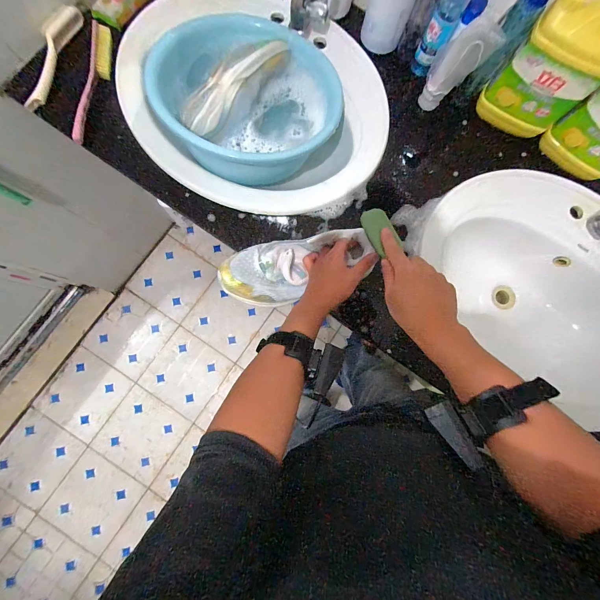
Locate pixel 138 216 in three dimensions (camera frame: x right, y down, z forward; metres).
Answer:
(-0.643, -0.333, 1.149)

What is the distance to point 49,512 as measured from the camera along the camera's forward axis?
3.776ft

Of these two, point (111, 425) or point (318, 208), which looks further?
point (111, 425)

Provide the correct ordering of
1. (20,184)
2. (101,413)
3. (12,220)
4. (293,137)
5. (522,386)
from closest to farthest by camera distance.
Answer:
(522,386), (293,137), (20,184), (12,220), (101,413)

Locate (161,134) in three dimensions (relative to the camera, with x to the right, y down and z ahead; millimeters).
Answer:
(-260, -310, 541)

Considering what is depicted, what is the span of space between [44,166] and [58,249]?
11.83 inches

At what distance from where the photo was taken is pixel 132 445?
3.870ft

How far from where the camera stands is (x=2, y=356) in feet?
3.61

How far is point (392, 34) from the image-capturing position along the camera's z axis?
1.879ft

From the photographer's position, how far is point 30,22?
0.54 metres

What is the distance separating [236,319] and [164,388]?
417 millimetres

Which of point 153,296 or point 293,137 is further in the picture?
point 153,296

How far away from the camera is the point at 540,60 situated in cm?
46.8

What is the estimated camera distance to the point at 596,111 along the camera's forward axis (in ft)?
1.61

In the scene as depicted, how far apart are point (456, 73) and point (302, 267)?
0.45 m

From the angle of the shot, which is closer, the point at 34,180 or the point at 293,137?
the point at 293,137

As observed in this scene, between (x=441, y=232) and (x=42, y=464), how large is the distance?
5.375 feet

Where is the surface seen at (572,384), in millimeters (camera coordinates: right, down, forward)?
(578, 179, 613)

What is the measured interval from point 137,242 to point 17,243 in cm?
36.6

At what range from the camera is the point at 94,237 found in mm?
1057

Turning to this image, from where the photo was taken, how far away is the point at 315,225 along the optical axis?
55.9 cm

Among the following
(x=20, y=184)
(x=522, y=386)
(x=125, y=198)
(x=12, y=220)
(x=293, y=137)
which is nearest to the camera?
(x=522, y=386)

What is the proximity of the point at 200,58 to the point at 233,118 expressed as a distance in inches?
6.01
